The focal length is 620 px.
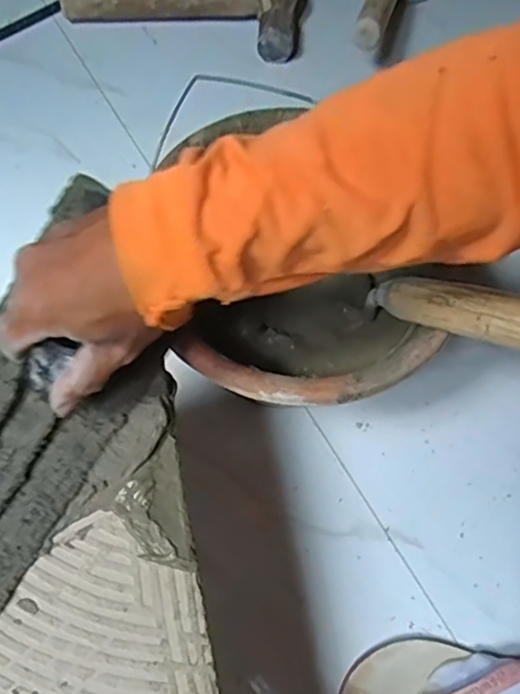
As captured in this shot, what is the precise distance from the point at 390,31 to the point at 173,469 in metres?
0.712

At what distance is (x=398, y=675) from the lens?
504mm

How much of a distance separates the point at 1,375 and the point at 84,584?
0.141 metres

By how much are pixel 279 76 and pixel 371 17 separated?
0.438 feet

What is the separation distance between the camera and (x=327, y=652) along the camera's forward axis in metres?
0.519

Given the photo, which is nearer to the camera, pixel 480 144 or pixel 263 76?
pixel 480 144

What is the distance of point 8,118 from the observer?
0.766 metres

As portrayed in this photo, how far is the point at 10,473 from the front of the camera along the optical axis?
0.372 m

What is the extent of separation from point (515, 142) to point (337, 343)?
0.271m

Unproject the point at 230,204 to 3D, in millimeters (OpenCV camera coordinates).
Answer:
(-14, -61, 290)

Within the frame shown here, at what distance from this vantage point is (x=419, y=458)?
60.7cm

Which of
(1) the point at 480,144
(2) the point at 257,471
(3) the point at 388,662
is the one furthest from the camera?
(2) the point at 257,471

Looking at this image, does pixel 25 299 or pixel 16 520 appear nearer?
pixel 25 299

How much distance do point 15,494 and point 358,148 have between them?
0.272m

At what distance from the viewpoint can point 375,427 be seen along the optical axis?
616 millimetres

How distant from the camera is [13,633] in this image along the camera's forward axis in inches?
13.49

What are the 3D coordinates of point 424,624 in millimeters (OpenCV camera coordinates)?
(148, 252, 535)

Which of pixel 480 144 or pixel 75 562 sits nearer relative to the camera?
pixel 480 144

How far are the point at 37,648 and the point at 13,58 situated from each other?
72.8cm

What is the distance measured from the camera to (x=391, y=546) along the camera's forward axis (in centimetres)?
56.5

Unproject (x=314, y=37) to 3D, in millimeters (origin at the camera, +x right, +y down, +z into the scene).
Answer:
(67, -386, 873)

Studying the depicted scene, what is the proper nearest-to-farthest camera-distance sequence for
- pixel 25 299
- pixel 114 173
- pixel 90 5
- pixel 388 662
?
1. pixel 25 299
2. pixel 388 662
3. pixel 114 173
4. pixel 90 5

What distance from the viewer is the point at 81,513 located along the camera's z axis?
0.374 m
